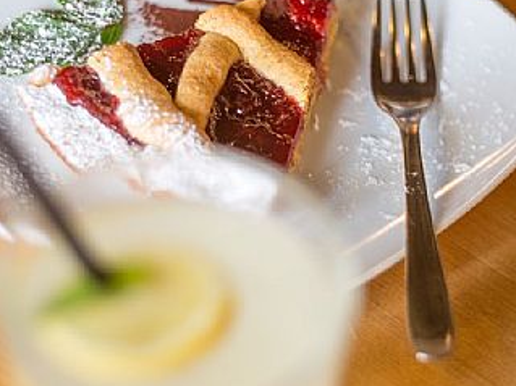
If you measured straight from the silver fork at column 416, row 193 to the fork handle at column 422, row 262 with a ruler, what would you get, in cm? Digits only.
3.7

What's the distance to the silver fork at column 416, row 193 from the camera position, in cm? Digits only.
71.2

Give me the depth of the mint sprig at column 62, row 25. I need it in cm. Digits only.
78.3

